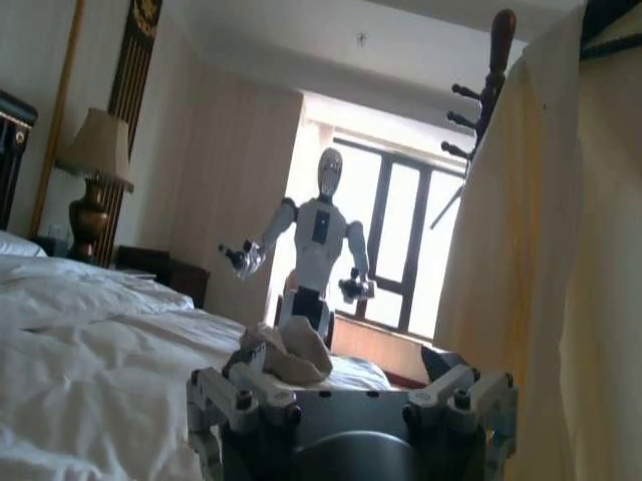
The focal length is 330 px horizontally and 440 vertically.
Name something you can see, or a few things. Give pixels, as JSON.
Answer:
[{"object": "shirt", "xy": [562, 252]}]

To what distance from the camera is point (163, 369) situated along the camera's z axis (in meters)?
0.84

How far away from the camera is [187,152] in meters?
3.56

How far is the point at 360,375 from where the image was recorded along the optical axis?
4.307ft

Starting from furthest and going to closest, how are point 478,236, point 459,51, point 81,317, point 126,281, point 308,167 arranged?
point 308,167
point 459,51
point 126,281
point 81,317
point 478,236

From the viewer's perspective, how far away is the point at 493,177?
15.46 inches

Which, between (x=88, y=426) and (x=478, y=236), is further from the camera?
(x=88, y=426)

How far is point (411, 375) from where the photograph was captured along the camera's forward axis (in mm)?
4258

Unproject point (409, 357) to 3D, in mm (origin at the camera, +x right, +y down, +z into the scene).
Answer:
(1120, 1097, 4302)

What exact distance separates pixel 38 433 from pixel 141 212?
277.3 cm

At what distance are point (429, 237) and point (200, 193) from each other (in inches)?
117.10

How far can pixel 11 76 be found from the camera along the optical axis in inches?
67.56

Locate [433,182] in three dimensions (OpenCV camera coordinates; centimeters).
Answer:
(154.6, -68.1, 462.6)

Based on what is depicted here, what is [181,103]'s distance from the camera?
3.29 metres

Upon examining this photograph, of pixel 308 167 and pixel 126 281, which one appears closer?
pixel 126 281

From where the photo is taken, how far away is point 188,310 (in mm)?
1534

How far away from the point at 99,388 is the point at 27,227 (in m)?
1.81

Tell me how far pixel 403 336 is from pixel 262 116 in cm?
274.7
